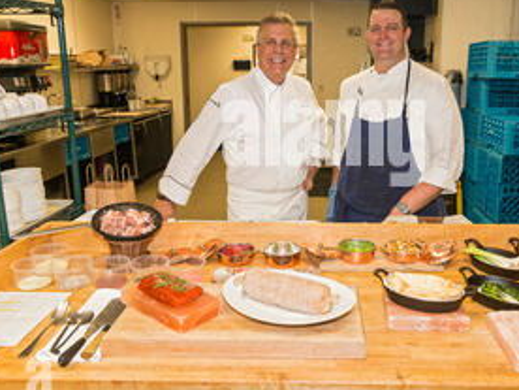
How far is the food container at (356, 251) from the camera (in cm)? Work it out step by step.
Edges: (338, 249), (376, 249)
Actual size: about 11.8 cm
Size in pixels = 376 - 338 = 38 px
Focal length: about 450 px
Depth = focal length * actual size / size in pixels = 450 * 11.8 / 38 = 139.7 cm
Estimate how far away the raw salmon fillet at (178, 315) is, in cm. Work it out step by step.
Edges: (122, 299), (221, 307)
Actual size: about 22.6 cm
Size in pixels = sqrt((221 - 122)^2 + (307 - 299)^2) = 99 px
Depth = focal length * actual size / size in pixels = 450 * 22.6 / 99 = 102.7 cm
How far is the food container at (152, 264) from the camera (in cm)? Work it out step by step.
Edges: (129, 270), (168, 257)
Actual size: about 11.7 cm
Size in pixels = sqrt((168 - 129)^2 + (270 - 257)^2) = 41 px
Depth = focal length * actual size / size in pixels = 450 * 11.7 / 41 = 128.4 cm
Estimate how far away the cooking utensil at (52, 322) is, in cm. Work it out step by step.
Edges: (68, 301), (21, 358)
Actual size: about 18.1 cm
Size in pixels = sqrt((68 - 21)^2 + (358 - 301)^2) = 74 px
Depth = focal length * actual size / size in pixels = 450 * 18.1 / 74 = 110.1 cm
